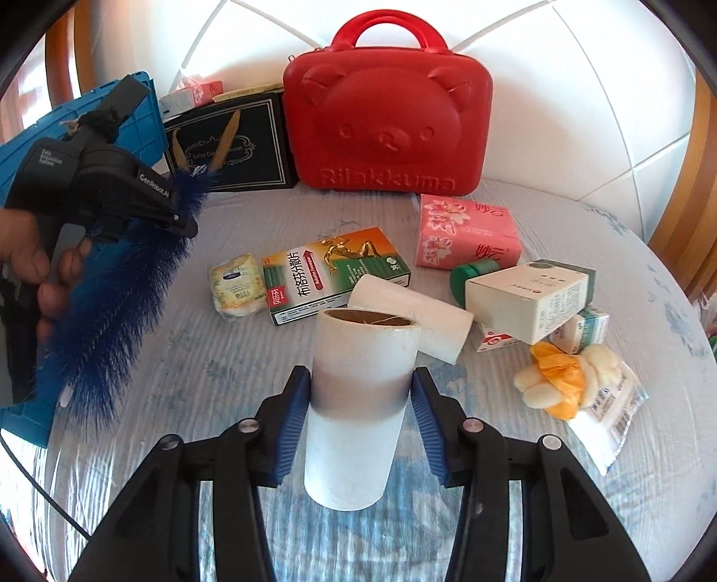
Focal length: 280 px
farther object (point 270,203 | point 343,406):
point 270,203
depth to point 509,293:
19 cm
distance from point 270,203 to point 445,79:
33 cm
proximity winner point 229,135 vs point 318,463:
point 318,463
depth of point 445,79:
25 cm
